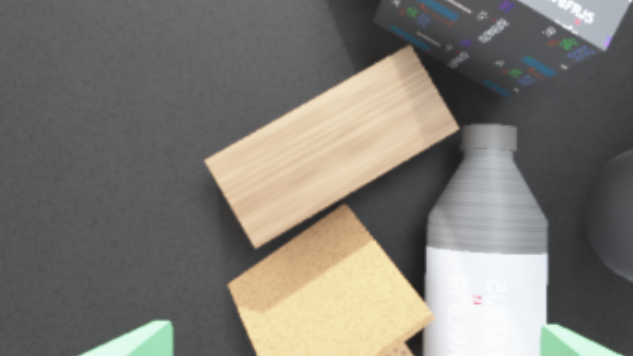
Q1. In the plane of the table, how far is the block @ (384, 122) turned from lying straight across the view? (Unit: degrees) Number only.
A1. 30

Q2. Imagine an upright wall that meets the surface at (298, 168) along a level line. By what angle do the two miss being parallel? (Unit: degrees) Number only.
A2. 90

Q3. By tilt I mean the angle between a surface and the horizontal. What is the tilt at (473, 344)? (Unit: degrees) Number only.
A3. 26

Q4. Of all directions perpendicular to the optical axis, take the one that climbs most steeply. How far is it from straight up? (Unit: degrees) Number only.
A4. 88

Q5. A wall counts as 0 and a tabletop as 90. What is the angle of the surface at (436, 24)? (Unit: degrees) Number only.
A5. 0

